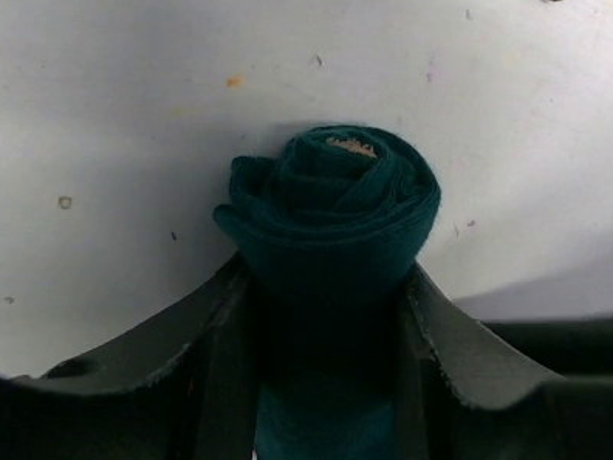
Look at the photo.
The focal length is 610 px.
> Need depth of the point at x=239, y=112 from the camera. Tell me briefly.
Its depth is about 13.9 centimetres.
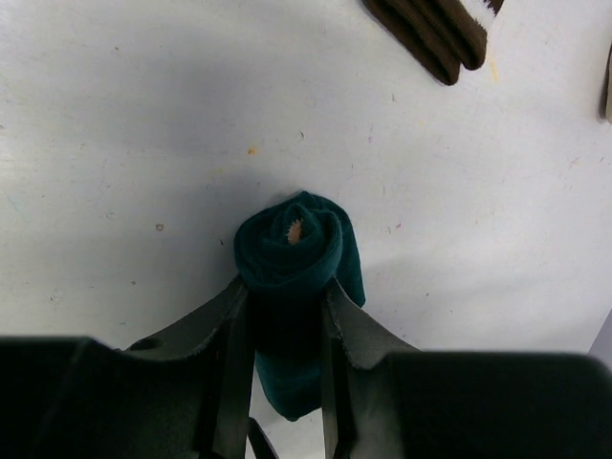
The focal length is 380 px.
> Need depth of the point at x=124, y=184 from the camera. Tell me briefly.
Its depth is about 12.2 centimetres.
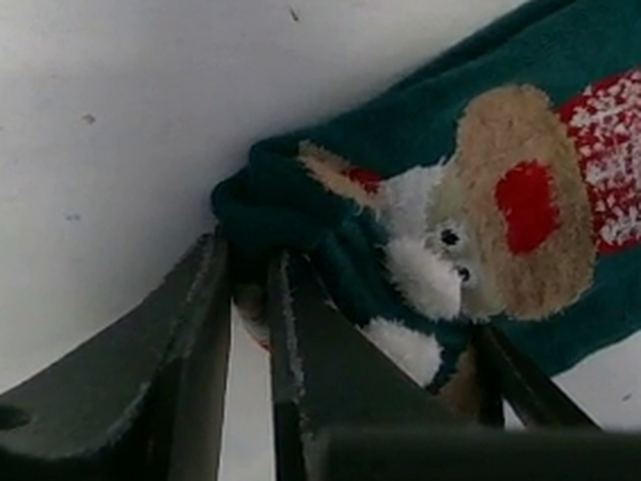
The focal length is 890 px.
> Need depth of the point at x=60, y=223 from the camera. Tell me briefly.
Its depth is about 14.1 centimetres.
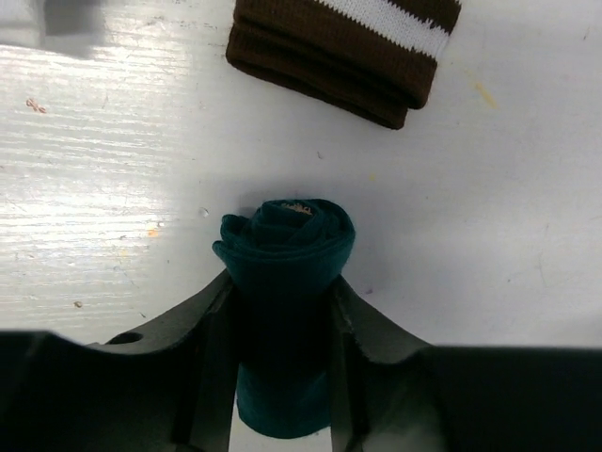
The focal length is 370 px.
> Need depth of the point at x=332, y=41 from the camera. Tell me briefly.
Its depth is about 11.8 centimetres.
